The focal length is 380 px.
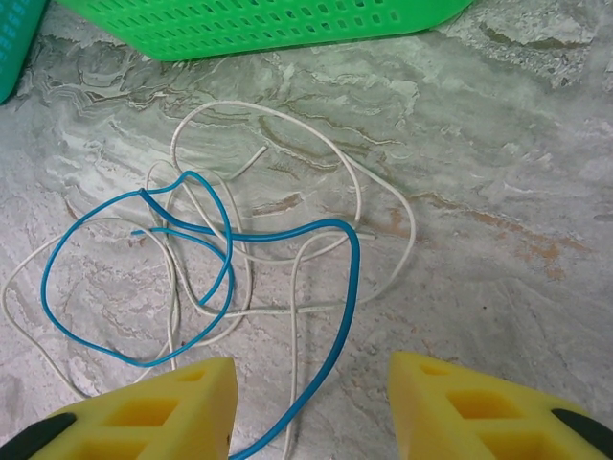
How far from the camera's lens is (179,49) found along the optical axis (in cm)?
19.5

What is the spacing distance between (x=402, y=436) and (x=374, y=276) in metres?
0.063

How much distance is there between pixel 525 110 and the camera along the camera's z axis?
135mm

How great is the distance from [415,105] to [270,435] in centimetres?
13.9

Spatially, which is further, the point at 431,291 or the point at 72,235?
the point at 72,235

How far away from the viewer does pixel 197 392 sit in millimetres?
72

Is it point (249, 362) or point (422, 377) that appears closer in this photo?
point (422, 377)

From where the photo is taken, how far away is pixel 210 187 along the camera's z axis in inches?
6.99

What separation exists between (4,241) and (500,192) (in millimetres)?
283

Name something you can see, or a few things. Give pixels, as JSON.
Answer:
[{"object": "white cable", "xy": [412, 231]}]

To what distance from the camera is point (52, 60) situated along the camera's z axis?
0.919 ft

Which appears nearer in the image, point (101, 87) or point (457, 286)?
point (457, 286)

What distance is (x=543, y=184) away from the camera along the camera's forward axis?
0.413 ft

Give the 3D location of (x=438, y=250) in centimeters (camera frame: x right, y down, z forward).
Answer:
(4.6, 0.7, 13.3)

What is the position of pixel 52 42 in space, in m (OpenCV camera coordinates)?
(-0.199, -0.146, 0.288)

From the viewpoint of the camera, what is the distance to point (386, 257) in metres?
0.140

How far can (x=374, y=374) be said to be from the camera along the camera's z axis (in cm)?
12.9
